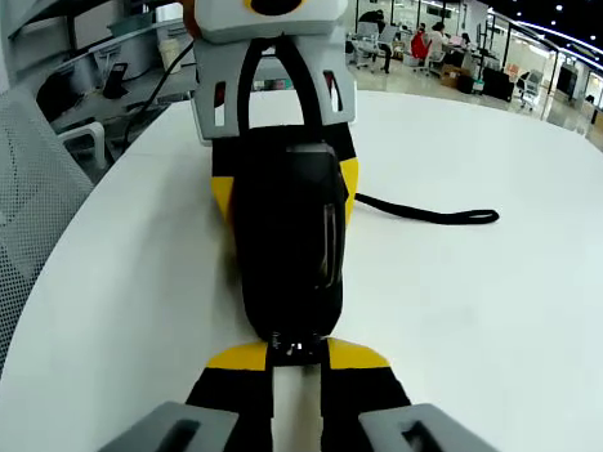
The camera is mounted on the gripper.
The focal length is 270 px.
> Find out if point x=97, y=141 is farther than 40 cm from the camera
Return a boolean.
true
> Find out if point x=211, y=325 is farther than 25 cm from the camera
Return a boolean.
false
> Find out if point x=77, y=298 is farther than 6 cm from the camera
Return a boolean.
true
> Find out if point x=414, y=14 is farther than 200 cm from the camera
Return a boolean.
true
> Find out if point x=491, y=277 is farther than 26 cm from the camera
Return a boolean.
false
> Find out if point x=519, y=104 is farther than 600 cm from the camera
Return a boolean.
false
